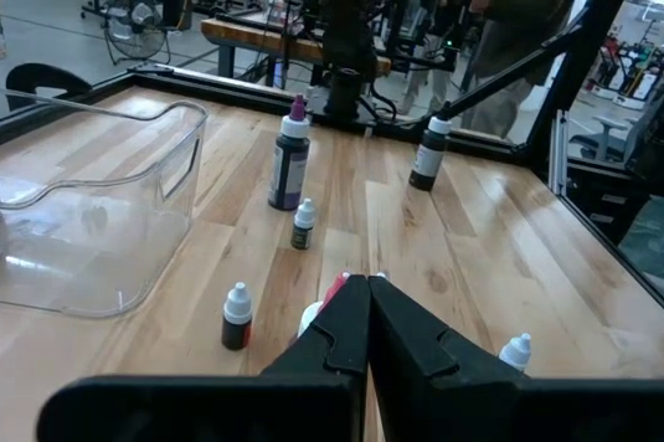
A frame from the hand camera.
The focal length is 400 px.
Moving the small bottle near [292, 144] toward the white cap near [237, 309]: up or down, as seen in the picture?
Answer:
Down.
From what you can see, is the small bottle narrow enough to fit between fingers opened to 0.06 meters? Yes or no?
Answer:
Yes.
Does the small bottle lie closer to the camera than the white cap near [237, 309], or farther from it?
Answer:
Farther.
